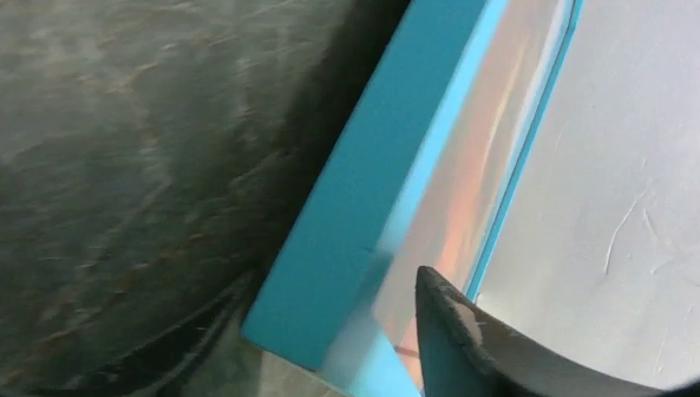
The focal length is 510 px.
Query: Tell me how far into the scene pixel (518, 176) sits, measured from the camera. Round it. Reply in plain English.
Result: The depth is 0.60 meters.
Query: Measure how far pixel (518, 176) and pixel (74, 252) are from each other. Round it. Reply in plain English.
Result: Around 0.57 meters, point to point.
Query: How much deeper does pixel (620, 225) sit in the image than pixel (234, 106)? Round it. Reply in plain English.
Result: Close to 0.48 meters.
